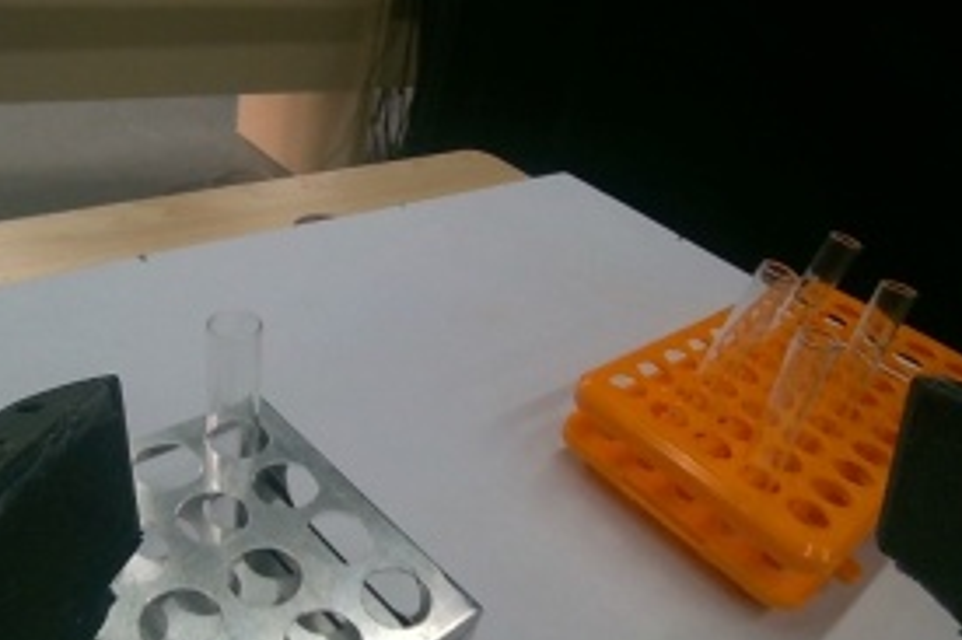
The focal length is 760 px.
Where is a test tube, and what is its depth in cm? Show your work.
Location: (232, 326)
Edge pixels: (234, 313), (234, 491)
Apparent size = 491 - 313 = 178 px
Physical size ~ 5.0 cm
Depth = focal length * physical size / apparent size = 760 * 5.0 / 178 = 21.3 cm
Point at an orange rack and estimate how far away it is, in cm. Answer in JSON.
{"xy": [659, 431], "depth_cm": 31.6}
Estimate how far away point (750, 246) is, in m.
1.183
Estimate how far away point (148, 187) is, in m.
1.957
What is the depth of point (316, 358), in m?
0.390
